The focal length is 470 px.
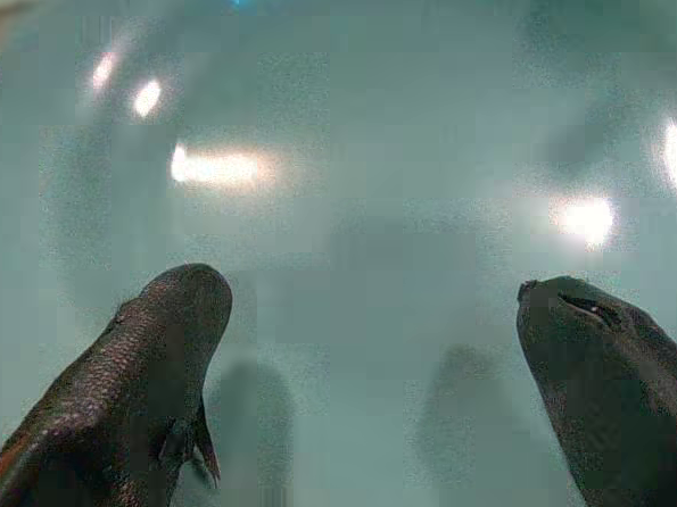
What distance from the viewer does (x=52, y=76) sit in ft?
0.458

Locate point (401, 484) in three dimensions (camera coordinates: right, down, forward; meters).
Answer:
(0.013, 0.050, 0.099)

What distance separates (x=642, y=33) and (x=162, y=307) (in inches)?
6.16

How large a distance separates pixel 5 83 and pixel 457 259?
0.139 metres

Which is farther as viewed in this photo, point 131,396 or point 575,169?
point 575,169

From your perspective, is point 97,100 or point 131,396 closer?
point 131,396

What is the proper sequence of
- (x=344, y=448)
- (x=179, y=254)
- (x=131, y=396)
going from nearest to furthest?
(x=131, y=396)
(x=344, y=448)
(x=179, y=254)

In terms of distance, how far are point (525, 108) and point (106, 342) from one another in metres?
0.128

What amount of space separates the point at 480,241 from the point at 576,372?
0.049 meters

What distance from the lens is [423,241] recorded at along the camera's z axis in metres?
0.125

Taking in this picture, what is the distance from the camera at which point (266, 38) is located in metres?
0.149

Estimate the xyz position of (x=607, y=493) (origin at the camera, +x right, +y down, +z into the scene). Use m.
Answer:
(0.041, 0.037, 0.071)

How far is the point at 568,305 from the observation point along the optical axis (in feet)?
0.283

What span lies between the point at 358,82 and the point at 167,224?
72mm

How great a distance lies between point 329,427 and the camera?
107 millimetres

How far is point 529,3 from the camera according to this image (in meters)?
0.145

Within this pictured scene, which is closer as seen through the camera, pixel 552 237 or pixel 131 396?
pixel 131 396

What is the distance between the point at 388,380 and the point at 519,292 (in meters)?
0.036

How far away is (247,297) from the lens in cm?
12.2

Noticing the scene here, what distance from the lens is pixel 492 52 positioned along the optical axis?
0.144 meters

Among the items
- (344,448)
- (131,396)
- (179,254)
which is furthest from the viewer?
(179,254)

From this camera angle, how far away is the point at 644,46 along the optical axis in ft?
0.456

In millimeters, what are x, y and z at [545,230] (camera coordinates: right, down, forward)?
(54, -6, 122)
